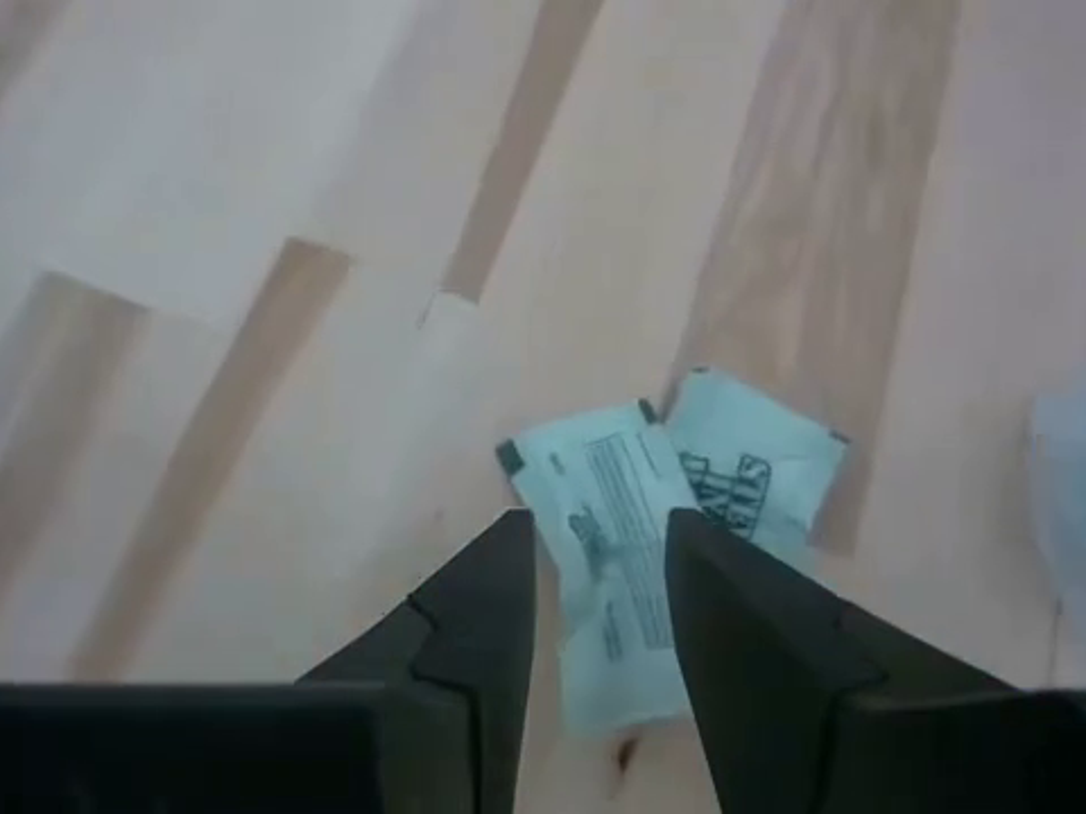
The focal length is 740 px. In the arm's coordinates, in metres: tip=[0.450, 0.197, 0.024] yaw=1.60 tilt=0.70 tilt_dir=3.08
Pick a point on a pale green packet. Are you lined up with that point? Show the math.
Pale green packet: pixel (591, 464)
Where the gripper would land if lowered straight down: (578, 558)
Offset right in the picture ≈ 0.004 m
Offset up in the picture ≈ 0.019 m
Picture right, in the arm's axes = (cos(yaw), sin(yaw)) = (cos(1.60), sin(1.60)) = (-0.029, 1.000)
Picture up, in the arm's axes = (-sin(yaw), cos(yaw)) = (-1.000, -0.029)
Move = offset right · picture right + offset up · picture up = 0.004 · (-0.029, 1.000) + 0.019 · (-1.000, -0.029) = (-0.019, 0.003) m
New position = tip + move = (0.450, 0.197) + (-0.019, 0.003) = (0.431, 0.200) m
Distance to move = √((-0.019)² + 0.003²) = 0.019 m
Lined up (within 0.02 m)? 0.019 < 0.02, so yes
